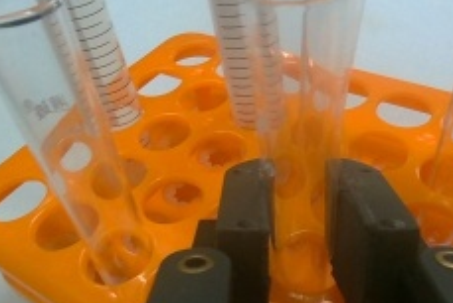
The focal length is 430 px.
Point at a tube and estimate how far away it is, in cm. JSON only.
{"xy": [82, 177], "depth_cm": 8.7}
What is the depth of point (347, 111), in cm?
14.6
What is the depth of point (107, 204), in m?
0.10
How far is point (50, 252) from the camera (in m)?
0.12
